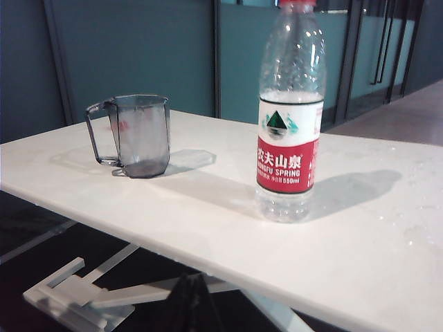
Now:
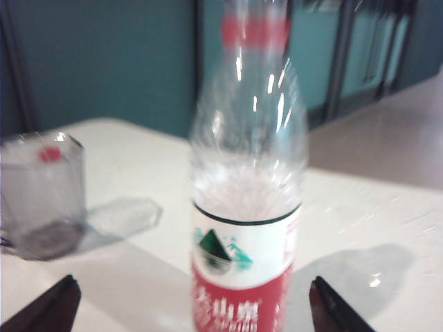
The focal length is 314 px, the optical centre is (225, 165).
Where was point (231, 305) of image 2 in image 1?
[285, 158]
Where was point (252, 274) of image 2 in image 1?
[298, 136]
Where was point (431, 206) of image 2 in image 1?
[420, 151]
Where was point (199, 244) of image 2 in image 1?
[267, 124]
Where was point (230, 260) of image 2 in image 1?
[286, 128]
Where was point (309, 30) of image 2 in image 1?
hidden
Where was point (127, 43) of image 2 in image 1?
[154, 52]
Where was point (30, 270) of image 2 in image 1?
[137, 182]
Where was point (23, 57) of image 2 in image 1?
[67, 64]
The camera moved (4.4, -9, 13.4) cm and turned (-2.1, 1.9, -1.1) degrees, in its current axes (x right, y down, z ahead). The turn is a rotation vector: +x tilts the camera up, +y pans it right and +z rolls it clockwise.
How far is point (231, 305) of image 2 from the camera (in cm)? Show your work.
Match in image 1: (285, 158)
Lens distortion: small
Corrected for the turn = (285, 158) rotated by (2.1, -1.9, 1.1) degrees = (275, 148)
Parallax in y = 148 - 305 = -157 px
Pixels from centre = 148 - 165 = -17 px
Depth = (focal length · move down - pixels from centre · move ahead) / parallax = (314 · (-9) - (-17) · 13.4) / (-157) = (-2826 - (-227.8)) / (-157) = -2598.2 / (-157) = 16.5 cm
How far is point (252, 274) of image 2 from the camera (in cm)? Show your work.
Match in image 1: (298, 136)
Lens distortion: small
Corrected for the turn = (298, 136) rotated by (2.1, -1.9, 1.1) degrees = (288, 126)
Parallax in y = 126 - 274 = -148 px
Pixels from centre = 126 - 165 = -39 px
Depth = (focal length · move down - pixels from centre · move ahead) / parallax = (314 · (-9) - (-39) · 13.4) / (-148) = (-2826 - (-522.6)) / (-148) = -2303.4 / (-148) = 15.6 cm
